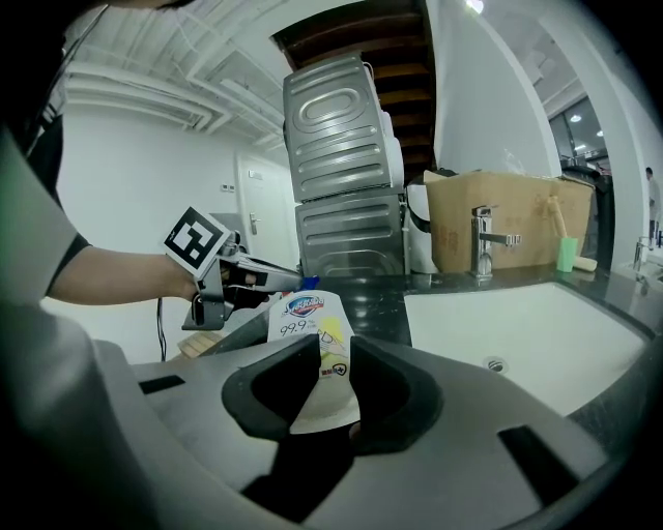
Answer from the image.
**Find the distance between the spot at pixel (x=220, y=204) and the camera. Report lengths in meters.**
About 1.68 metres.

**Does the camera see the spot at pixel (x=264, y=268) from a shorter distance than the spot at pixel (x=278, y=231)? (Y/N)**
Y

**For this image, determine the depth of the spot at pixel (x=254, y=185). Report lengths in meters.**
The depth is 2.18 metres.

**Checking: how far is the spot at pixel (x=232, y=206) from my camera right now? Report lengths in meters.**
Roughly 1.86 metres from the viewpoint.

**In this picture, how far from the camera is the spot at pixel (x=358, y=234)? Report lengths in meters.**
Approximately 0.69 metres.

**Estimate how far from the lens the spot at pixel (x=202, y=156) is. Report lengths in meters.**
About 1.37 metres from the camera.

